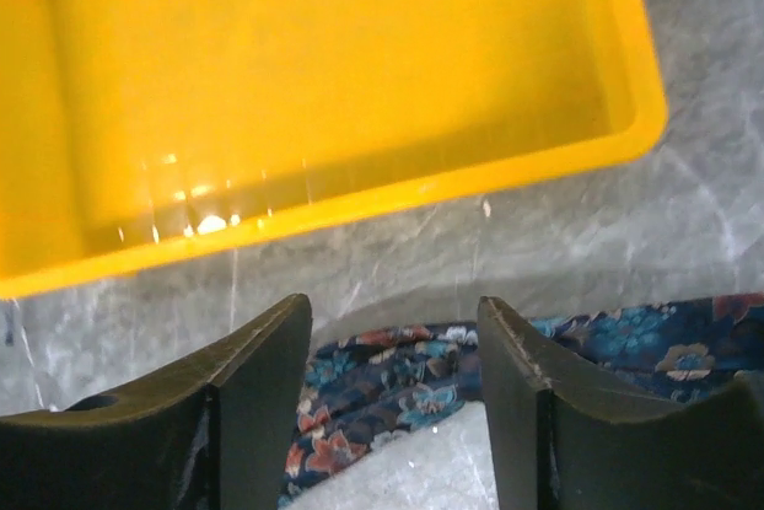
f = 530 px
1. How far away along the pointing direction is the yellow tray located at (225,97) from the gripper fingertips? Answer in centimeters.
19.9 centimeters
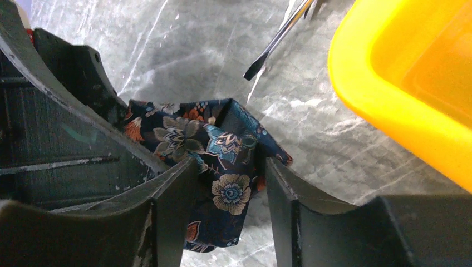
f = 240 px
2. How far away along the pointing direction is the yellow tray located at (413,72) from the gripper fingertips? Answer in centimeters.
0.9 centimeters
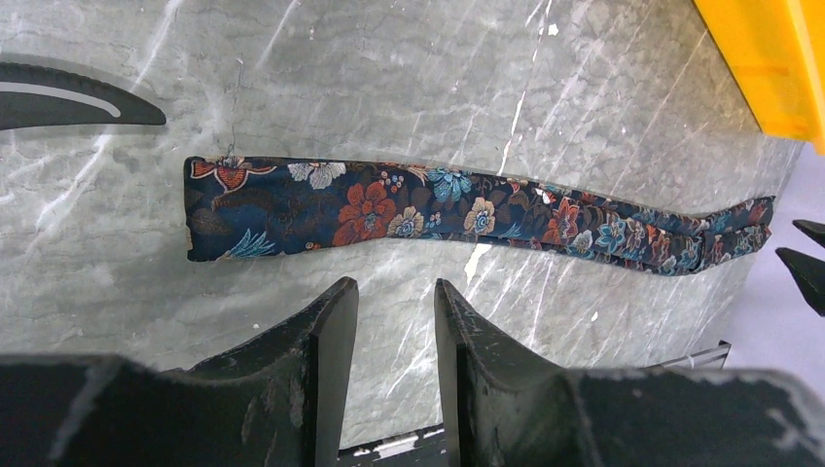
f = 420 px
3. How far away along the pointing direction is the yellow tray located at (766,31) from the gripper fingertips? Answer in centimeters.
21.8 centimeters
